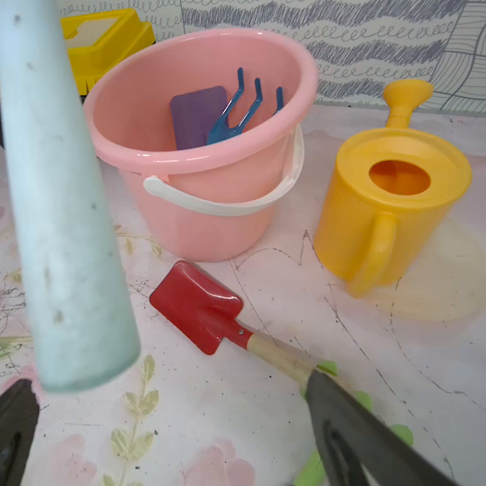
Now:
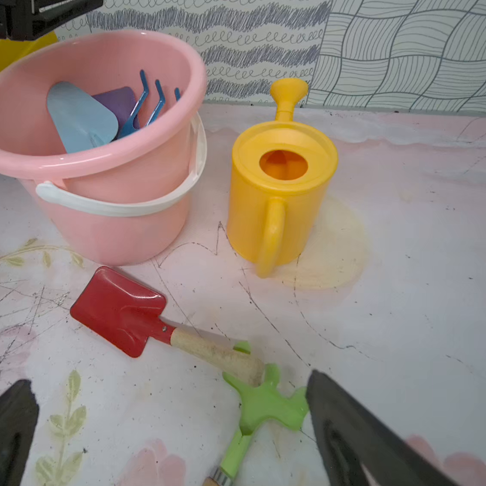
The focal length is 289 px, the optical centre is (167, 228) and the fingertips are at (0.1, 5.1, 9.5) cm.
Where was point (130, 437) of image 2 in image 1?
[200, 431]
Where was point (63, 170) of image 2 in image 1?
[169, 166]
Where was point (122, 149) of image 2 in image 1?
[226, 150]
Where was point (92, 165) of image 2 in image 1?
[196, 164]
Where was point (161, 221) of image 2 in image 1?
[244, 222]
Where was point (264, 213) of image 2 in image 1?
[369, 229]
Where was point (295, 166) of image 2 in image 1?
[407, 178]
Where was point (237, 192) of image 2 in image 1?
[336, 201]
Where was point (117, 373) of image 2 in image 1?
[190, 366]
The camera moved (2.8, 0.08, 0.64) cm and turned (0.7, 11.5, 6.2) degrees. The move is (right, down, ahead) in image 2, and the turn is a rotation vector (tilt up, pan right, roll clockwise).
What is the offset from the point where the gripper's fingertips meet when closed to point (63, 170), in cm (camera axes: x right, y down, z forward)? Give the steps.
In image 1: (169, 166)
Lens distortion: small
Corrected for the turn = (169, 166) rotated by (-0.7, -11.5, -6.2) degrees = (104, 172)
Parallax in x = 104 - 63 = 41 px
Pixels from centre = 104 - 167 = -63 px
Depth = (focal length * move right - pixels from centre * move ahead) / parallax = (289 * 2.8 - (-63) * 0.64) / 41 = (809.2 - (-40.32)) / 41 = 849.52 / 41 = 20.7 cm
Right of the camera ~ -7.5 cm
Down from the camera ~ -3.9 cm
From the fingertips = (right, down, depth) - fingertips = (-7.5, -3.9, 20.7) - (0.1, 5.1, 9.5) = (-7.6, -9.0, 11.2) cm
Between the fingers? no
